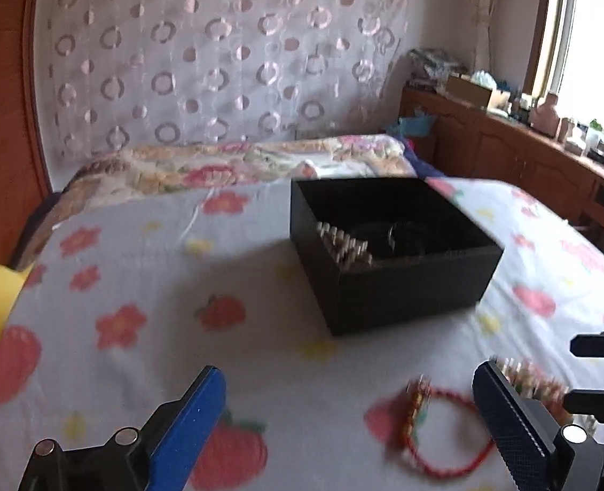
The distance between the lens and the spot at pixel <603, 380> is 0.16 metres.
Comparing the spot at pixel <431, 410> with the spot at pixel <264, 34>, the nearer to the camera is the spot at pixel <431, 410>.
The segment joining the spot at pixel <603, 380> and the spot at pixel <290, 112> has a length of 2.12 metres.
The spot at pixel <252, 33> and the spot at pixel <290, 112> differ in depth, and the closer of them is the spot at pixel <252, 33>.
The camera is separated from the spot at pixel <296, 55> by 1.80 metres.
